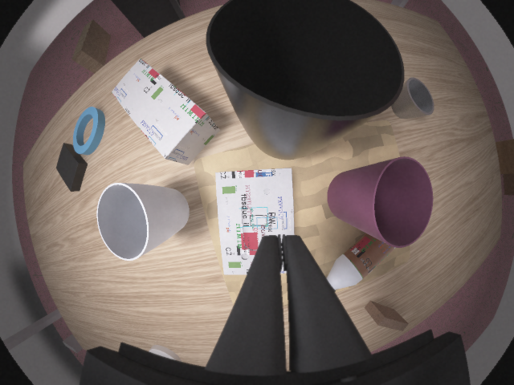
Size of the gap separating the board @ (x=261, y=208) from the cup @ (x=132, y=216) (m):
0.050
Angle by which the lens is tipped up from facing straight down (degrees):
3
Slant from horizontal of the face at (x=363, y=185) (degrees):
89
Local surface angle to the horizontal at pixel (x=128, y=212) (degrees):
87
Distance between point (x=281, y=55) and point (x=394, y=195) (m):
0.236
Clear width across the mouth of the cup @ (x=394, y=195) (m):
0.085
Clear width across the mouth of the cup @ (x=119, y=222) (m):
0.085
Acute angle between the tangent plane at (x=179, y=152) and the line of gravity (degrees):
0
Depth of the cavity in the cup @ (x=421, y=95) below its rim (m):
0.064
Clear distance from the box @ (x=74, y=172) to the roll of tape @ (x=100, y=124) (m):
0.010
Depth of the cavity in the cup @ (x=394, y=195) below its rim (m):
0.135
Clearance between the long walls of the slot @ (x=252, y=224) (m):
0.032
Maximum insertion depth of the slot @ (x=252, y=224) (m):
0.005
